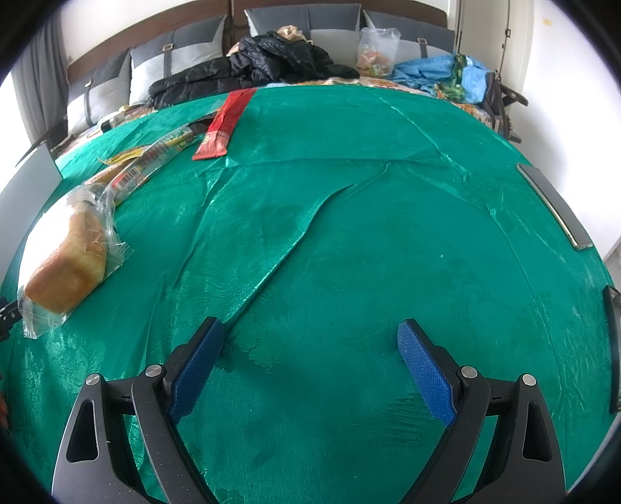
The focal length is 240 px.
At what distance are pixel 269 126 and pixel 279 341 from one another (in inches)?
10.18

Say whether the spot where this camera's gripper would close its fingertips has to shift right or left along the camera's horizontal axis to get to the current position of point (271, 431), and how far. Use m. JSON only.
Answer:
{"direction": "left", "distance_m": 0.017}

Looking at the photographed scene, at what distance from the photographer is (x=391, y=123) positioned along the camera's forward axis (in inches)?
11.12

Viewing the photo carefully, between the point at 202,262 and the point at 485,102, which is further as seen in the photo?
the point at 485,102

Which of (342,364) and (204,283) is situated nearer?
(342,364)

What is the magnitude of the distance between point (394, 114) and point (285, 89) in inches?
9.27

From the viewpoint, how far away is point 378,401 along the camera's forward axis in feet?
0.31

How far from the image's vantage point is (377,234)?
6.12 inches

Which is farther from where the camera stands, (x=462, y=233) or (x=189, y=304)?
(x=462, y=233)

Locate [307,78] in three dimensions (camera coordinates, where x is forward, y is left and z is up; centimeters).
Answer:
(72.8, -0.1, 68.2)

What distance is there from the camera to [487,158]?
24.3 cm

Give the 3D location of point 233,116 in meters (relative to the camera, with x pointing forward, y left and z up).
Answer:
(0.241, 0.088, 0.169)

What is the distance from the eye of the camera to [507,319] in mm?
113

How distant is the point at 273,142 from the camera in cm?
23.8

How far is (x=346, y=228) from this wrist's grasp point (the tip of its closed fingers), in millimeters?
68

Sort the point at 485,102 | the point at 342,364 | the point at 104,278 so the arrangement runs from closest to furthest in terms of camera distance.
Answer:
1. the point at 342,364
2. the point at 104,278
3. the point at 485,102

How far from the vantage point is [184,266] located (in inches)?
5.58

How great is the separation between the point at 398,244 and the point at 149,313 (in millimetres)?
165

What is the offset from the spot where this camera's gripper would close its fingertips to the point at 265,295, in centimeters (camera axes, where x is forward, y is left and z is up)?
(0.1, 2.4, 1.6)

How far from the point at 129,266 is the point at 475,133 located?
510 mm

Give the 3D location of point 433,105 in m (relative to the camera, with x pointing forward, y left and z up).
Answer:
(0.378, -0.266, 0.320)

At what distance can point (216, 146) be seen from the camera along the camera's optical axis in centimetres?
22.2

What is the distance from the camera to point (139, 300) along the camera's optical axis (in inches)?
4.96

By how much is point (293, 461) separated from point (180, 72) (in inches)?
48.06

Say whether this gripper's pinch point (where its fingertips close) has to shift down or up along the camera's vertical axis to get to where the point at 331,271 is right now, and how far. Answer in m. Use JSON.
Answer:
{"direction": "up", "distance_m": 0.028}

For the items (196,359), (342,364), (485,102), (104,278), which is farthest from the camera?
(485,102)
